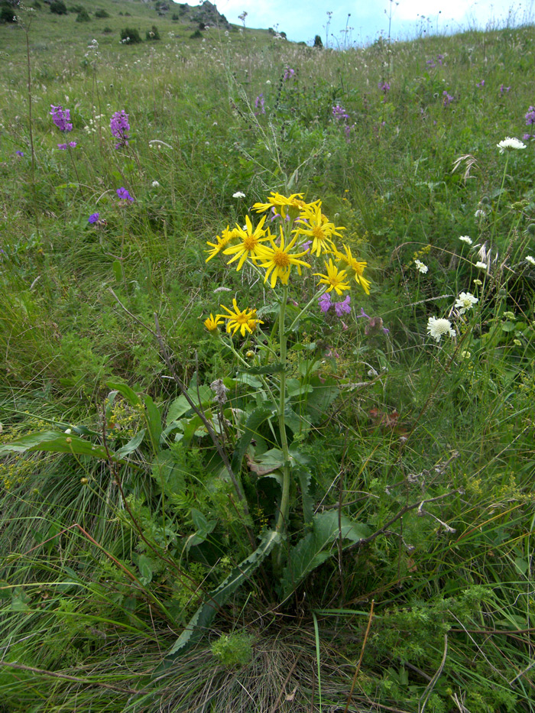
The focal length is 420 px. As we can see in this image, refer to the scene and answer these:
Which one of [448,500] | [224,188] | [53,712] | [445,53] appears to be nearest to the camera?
[53,712]

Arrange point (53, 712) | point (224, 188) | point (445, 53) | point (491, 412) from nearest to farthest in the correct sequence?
point (53, 712) → point (491, 412) → point (224, 188) → point (445, 53)

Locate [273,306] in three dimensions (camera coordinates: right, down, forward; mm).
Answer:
(20, -178, 1481)

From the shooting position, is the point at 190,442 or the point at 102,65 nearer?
the point at 190,442

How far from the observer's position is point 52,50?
1431cm

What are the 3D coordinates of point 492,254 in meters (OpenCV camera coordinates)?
(1.27, -0.57, 2.37)

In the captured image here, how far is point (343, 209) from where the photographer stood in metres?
2.45

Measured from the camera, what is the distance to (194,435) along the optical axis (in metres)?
1.66

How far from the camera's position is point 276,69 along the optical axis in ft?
17.1

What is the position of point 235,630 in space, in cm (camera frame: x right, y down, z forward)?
(-9, 82, 126)

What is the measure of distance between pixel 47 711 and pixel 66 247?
2502 millimetres

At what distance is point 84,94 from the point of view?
566 centimetres

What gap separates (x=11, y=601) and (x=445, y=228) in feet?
8.87

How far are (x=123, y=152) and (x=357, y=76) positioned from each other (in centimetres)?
348

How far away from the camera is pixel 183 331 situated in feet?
6.68

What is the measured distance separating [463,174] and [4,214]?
313 centimetres

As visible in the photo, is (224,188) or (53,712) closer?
(53,712)

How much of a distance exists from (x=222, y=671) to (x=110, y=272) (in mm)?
2206

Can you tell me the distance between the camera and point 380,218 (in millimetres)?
2666

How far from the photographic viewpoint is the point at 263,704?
1.08m

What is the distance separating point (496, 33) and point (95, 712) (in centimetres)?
971

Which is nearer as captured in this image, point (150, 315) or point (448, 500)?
point (448, 500)

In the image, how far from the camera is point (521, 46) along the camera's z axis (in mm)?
5898
